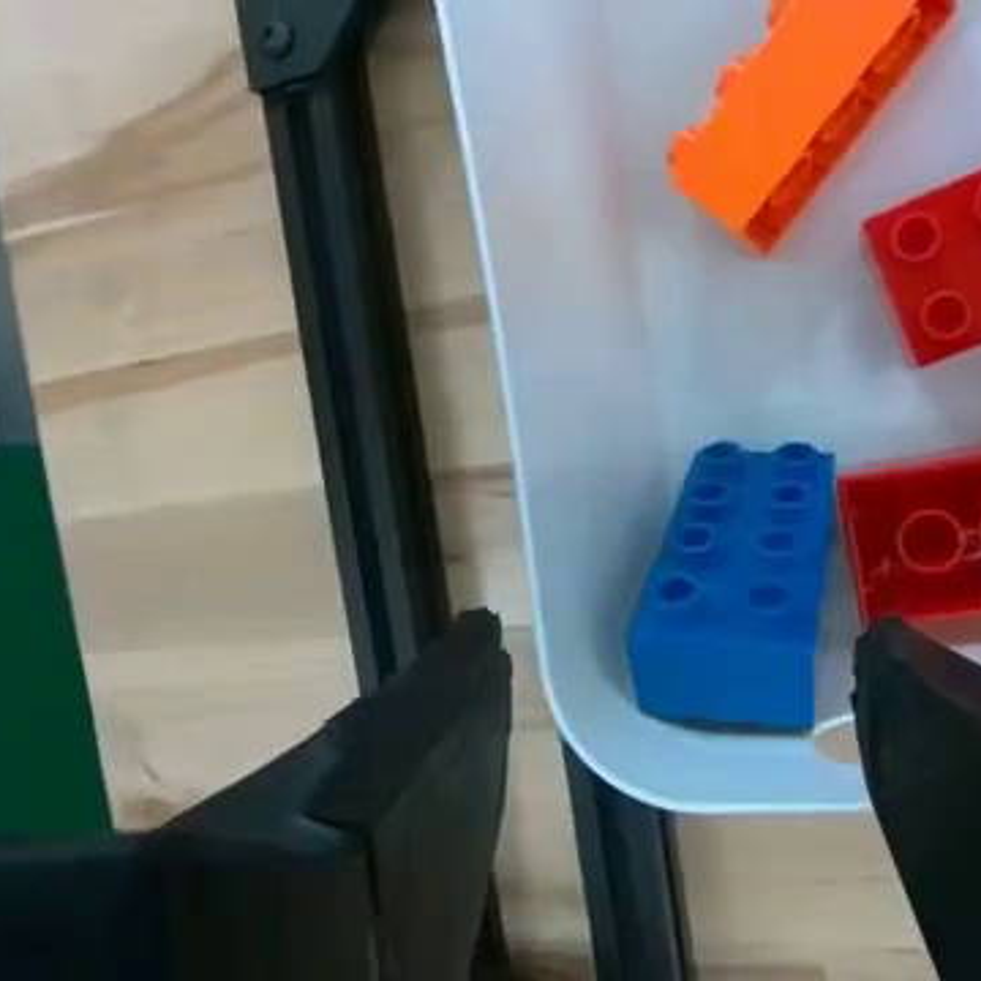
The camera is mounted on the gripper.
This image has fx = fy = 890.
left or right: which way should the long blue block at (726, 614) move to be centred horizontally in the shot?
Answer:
left
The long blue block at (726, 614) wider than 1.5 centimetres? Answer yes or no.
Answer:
Yes
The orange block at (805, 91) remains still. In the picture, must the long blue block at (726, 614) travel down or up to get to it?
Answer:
up
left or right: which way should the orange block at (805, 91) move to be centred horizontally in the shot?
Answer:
left
